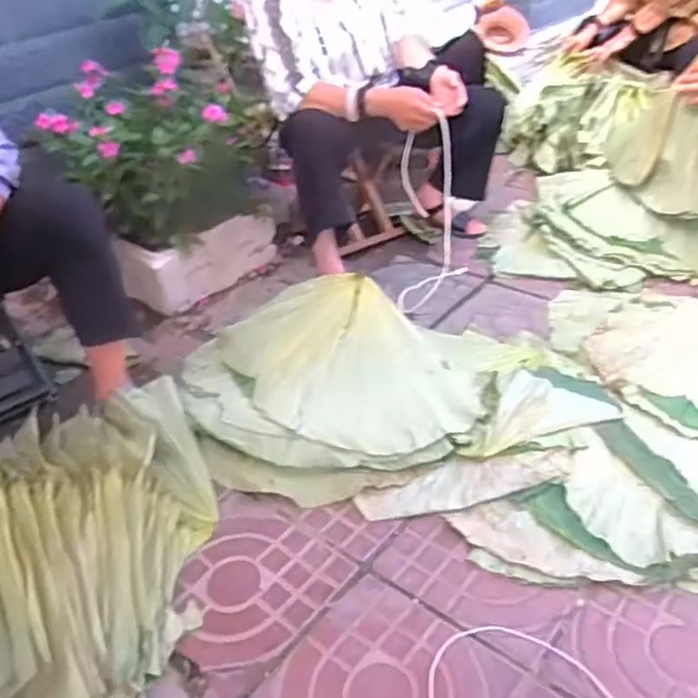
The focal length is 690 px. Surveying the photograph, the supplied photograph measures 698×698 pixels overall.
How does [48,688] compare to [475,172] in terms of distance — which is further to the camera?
[475,172]

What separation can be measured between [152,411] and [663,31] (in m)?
2.12

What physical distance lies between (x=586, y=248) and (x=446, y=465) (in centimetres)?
85.7

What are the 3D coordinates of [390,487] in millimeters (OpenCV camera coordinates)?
(75, 251, 1250)

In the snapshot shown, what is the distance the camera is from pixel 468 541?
1.16 metres

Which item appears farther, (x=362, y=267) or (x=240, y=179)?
(x=362, y=267)

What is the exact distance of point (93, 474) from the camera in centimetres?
110.0

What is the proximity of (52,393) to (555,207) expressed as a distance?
1.39 metres

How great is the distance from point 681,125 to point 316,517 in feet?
4.26

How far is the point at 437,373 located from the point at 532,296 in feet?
1.61

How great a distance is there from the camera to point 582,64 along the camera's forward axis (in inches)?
95.51

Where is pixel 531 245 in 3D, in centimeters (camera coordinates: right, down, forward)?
(50.4, -28.6, 190.2)

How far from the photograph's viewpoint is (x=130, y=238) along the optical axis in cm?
177.3

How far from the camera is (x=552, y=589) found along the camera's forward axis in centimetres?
106.7

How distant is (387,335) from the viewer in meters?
1.39

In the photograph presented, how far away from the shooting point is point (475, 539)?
1.16 meters

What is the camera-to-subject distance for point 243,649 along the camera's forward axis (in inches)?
40.88

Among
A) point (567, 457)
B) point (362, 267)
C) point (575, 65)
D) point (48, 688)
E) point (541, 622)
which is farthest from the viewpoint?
point (575, 65)

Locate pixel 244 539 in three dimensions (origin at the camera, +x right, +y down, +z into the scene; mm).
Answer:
(-181, 332, 1195)

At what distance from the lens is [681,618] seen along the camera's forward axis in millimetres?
1033

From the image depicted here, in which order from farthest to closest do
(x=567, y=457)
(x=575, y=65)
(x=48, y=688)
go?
(x=575, y=65)
(x=567, y=457)
(x=48, y=688)

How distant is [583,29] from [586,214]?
3.480 feet
